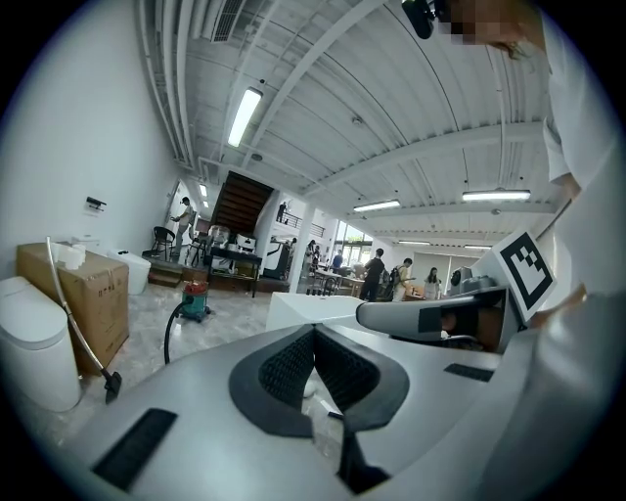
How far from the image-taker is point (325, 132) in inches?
72.64

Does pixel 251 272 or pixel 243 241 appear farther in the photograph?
pixel 243 241

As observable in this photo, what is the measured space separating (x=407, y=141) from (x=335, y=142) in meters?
1.079

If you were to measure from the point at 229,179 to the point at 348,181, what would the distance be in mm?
2978

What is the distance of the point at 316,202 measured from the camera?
4115mm

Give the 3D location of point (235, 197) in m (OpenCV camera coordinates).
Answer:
(-2.210, -1.605, 3.859)

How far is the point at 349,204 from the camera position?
13.738 ft

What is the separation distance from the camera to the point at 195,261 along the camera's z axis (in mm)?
3309

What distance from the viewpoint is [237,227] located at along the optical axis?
4.721 m

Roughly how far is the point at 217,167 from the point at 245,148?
48.75 inches

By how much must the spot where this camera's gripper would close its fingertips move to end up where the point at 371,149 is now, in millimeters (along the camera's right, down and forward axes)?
(921, -1673, 1839)

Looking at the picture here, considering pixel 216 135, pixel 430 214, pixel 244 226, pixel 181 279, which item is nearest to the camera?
pixel 216 135

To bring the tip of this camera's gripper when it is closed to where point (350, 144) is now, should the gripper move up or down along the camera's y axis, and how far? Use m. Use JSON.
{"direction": "up", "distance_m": 1.746}

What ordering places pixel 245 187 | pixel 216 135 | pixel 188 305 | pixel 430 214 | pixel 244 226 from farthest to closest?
1. pixel 244 226
2. pixel 245 187
3. pixel 430 214
4. pixel 216 135
5. pixel 188 305

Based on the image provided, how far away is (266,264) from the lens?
3.943 m

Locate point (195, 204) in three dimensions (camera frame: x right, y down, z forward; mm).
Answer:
(-4629, -1934, 4837)

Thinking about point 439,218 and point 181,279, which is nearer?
point 181,279

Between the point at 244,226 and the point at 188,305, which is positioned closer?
the point at 188,305

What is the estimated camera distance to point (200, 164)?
2.638 meters

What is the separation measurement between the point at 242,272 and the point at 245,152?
2.643 meters

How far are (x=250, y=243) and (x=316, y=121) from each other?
3.440 metres

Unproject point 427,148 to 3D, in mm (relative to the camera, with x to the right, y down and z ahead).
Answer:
(1513, -1362, 1392)

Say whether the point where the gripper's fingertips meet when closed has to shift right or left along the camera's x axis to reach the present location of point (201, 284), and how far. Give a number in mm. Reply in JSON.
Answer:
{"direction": "left", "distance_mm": 1365}

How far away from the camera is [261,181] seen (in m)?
3.355

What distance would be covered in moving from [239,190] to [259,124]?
7.384 feet

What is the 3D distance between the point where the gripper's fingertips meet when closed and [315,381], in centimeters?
143.0

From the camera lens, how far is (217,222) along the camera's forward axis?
438.2 centimetres
